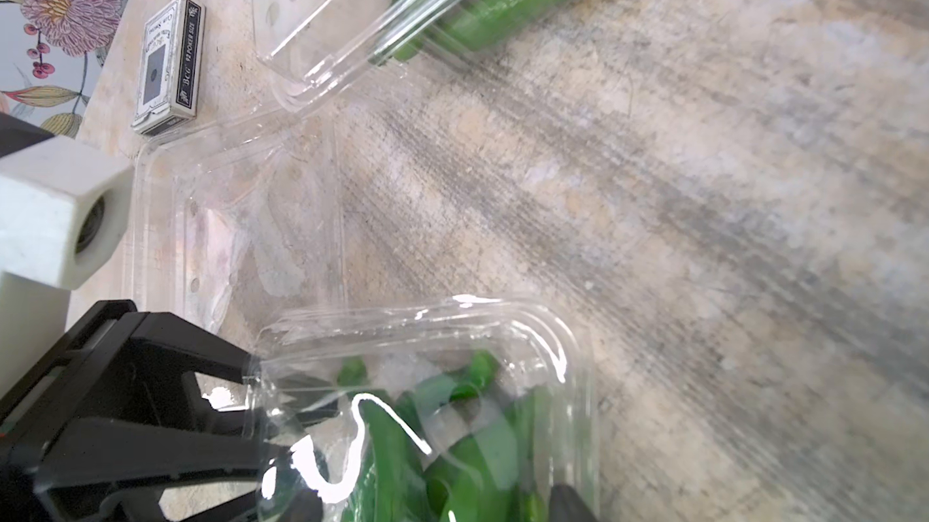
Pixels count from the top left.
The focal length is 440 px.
<question>Which side of the fingers is the empty container at (226, 219) on, and how far over, in millimeters?</question>
<answer>left 138</answer>
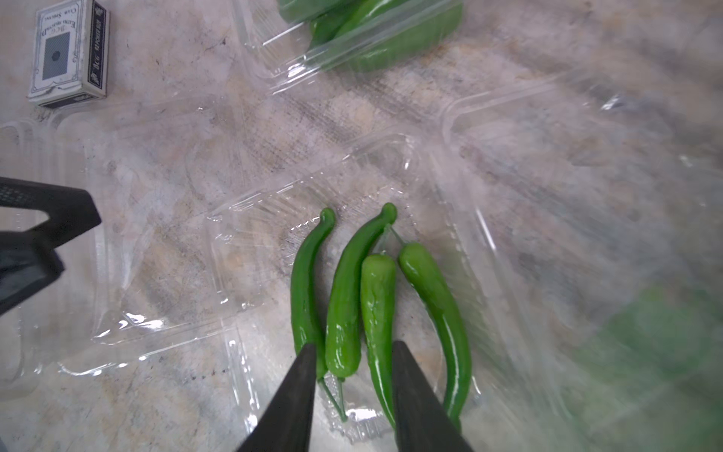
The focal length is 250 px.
<question>Which side of the fingers is the open punnet at (274, 202) on, and how far over, in millimeters?</question>
<answer>left 62</answer>
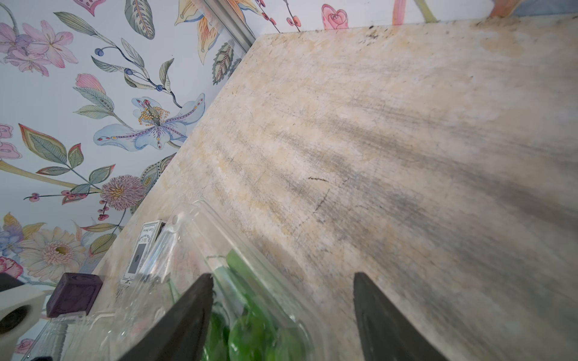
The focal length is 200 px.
<question>Which side of the fingers is the small card box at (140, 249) on, and how far over, in millimeters?</question>
<answer>left 229</answer>
